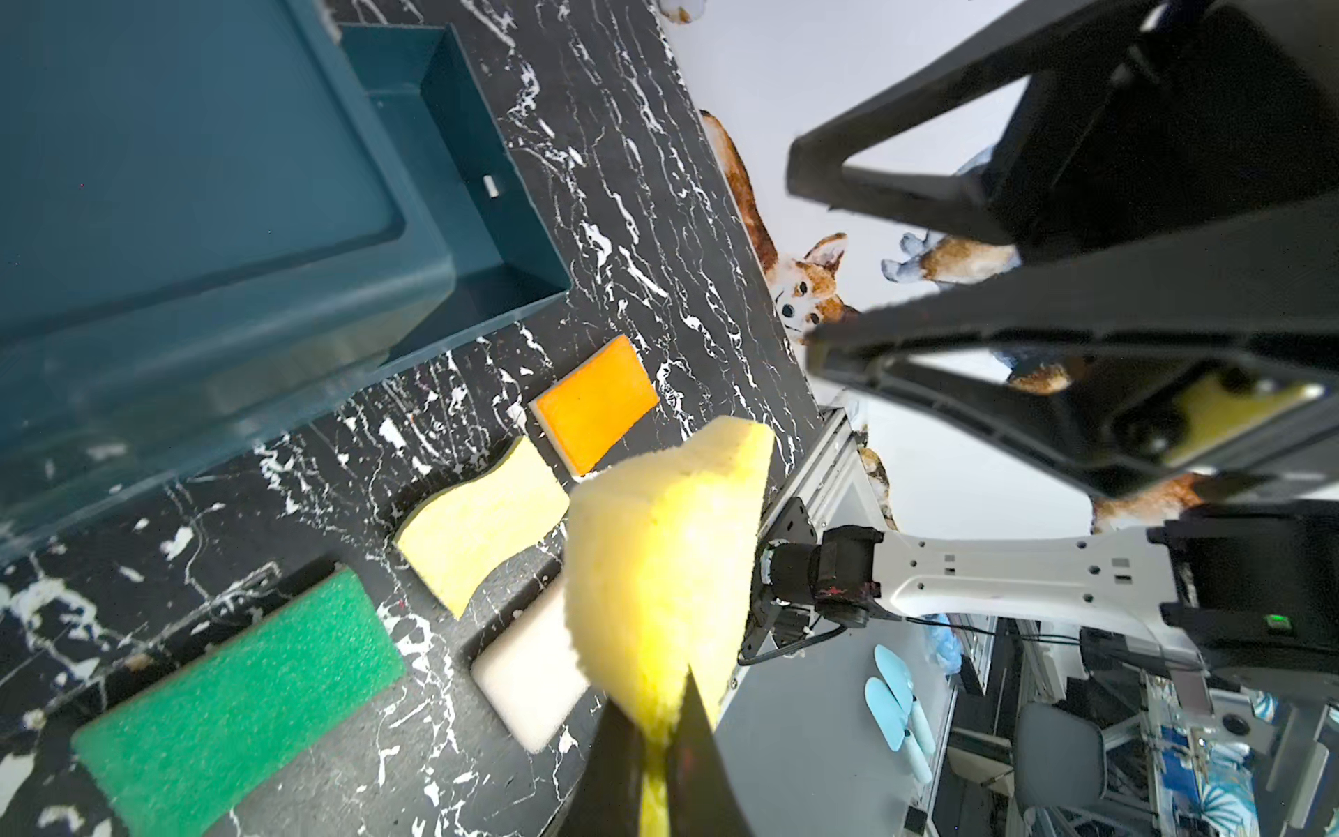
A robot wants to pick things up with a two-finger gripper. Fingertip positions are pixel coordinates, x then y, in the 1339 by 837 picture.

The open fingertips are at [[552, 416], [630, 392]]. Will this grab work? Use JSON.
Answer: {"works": false, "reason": "too_narrow"}

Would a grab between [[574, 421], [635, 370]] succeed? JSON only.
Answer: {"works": false, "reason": "finger_hits_object"}

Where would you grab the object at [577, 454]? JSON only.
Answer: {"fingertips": [[568, 357], [619, 447]]}

